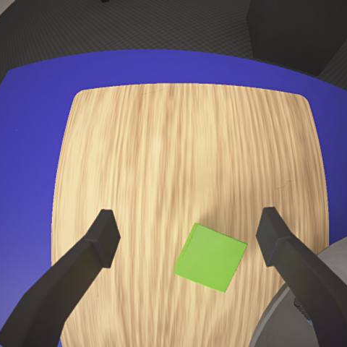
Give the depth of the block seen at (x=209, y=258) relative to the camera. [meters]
0.111 meters

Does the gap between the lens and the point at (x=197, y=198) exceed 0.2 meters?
no

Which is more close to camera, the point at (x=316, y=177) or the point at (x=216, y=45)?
the point at (x=316, y=177)

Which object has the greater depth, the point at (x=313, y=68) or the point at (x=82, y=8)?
the point at (x=82, y=8)

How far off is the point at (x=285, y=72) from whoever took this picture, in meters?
0.188 meters

